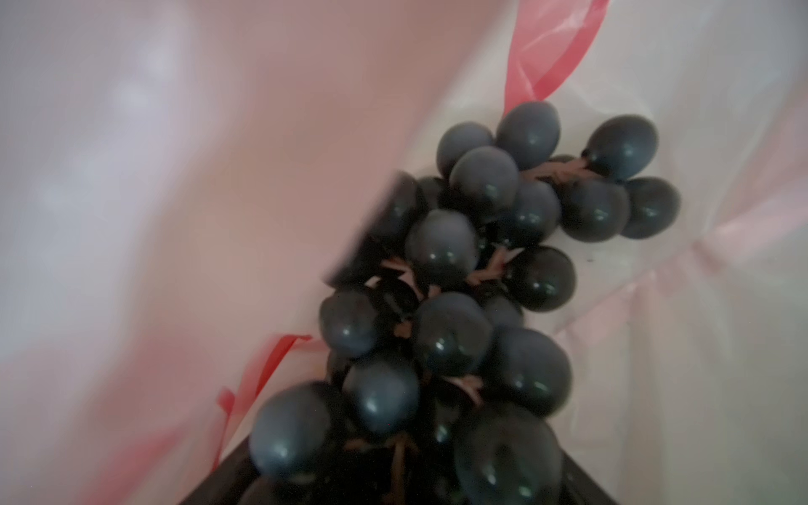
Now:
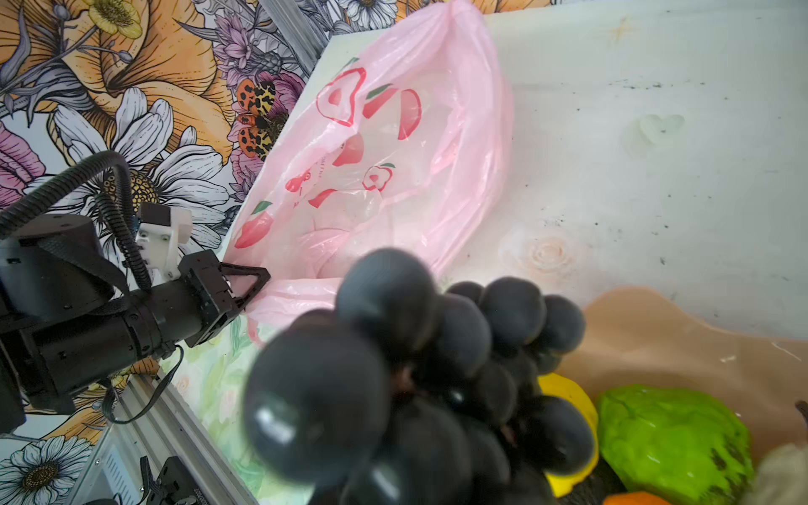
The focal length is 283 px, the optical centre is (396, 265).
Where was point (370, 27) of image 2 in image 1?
out of view
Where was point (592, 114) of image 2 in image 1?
out of view
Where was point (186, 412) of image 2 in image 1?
out of view
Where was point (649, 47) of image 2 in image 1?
out of view
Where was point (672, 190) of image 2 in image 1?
out of view
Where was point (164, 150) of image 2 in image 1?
out of view
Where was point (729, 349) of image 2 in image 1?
out of view
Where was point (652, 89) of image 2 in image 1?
out of view
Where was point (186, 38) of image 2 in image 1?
out of view
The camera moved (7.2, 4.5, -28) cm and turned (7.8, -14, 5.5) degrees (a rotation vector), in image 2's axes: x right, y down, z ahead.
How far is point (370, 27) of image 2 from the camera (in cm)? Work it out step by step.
In image 1: out of view, so can't triangulate
Depth: about 54.5 cm
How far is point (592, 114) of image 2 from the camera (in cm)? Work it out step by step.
In image 1: out of view, so can't triangulate
Depth: about 31.3 cm
